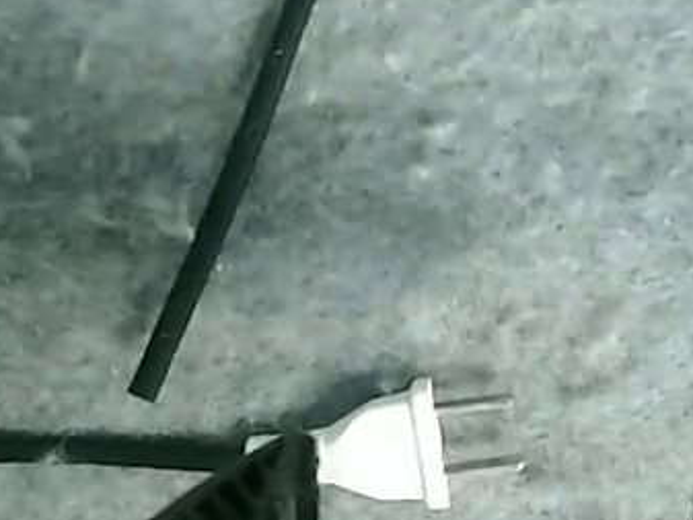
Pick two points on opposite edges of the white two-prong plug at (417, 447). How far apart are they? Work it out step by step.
True size ≈ 2.4 cm
Edges: (394, 395), (444, 507)
Apparent size = √((444 - 394)² + (507 - 395)²) = 123 px
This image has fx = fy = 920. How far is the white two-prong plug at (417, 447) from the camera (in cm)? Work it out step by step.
Distance from the camera = focal length · true size / apparent size = 920 · 2.4 / 123 = 18.0 cm
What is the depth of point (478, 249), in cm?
17.7
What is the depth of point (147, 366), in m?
0.167
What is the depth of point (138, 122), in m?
0.177
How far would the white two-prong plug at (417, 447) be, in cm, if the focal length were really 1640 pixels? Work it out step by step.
Distance from the camera = focal length · true size / apparent size = 1640 · 2.4 / 123 = 32.0 cm
